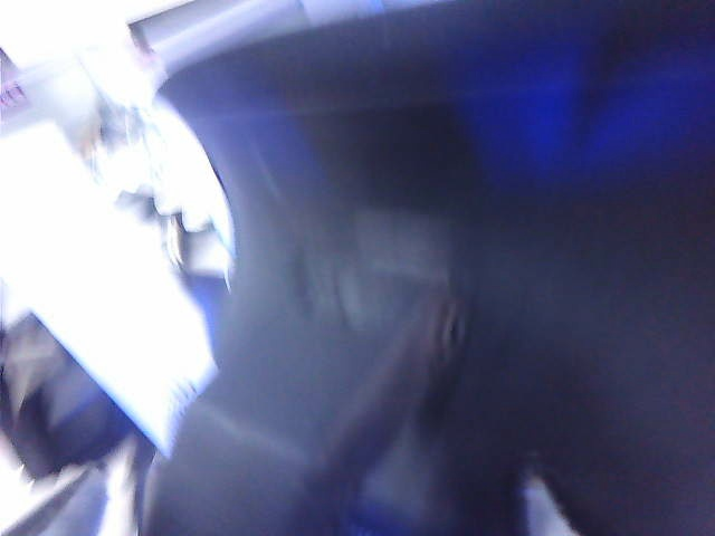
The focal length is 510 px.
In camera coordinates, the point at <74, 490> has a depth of 8.6 cm.
